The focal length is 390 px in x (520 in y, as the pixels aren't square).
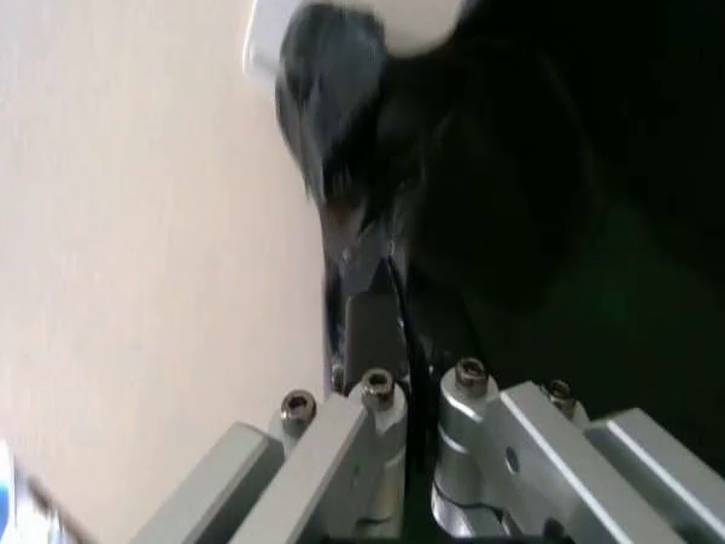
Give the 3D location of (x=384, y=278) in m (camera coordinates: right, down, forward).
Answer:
(0.007, 0.001, 0.130)

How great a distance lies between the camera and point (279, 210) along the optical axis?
0.259 m

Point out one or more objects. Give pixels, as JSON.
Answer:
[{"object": "bag", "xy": [553, 189]}]

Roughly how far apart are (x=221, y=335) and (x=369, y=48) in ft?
0.750

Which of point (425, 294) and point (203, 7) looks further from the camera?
point (203, 7)

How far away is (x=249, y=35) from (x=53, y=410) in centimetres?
46.9

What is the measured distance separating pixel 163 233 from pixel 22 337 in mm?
286

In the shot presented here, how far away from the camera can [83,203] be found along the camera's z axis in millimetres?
331

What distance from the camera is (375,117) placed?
0.160 metres

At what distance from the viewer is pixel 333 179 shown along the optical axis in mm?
164

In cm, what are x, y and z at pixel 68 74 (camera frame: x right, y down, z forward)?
(-22.4, -11.3, 29.0)

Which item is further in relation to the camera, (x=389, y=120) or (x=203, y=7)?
(x=203, y=7)

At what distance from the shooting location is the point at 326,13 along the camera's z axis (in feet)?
0.534

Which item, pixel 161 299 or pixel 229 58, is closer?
pixel 229 58

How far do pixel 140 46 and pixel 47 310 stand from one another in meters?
0.280

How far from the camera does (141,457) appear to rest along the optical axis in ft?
1.434

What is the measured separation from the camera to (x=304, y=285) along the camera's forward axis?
0.890 ft

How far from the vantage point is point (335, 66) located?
161 millimetres
